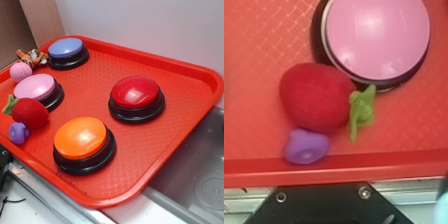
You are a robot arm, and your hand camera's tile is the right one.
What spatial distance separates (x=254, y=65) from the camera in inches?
11.07

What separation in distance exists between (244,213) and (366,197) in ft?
0.30

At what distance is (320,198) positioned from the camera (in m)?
0.27

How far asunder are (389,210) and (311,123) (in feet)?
0.28

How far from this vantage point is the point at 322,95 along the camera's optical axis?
240 mm

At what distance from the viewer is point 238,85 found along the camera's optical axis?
0.918 ft

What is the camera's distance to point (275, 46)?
0.929 ft

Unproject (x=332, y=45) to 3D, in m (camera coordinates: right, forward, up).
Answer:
(-0.002, 0.252, 0.045)

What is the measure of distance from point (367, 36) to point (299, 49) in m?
0.06

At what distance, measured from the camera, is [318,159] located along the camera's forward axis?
261 mm

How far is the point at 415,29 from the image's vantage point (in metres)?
0.26

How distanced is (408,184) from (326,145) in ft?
0.25

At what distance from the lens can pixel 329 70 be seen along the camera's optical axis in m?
0.24

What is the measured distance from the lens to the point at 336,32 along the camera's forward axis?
25.3 cm

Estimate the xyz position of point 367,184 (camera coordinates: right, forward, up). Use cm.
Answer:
(2.2, 27.4, -5.2)

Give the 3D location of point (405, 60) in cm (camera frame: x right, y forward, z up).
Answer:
(4.7, 25.8, 3.5)

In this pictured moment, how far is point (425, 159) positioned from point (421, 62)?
71mm

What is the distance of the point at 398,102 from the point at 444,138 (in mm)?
45
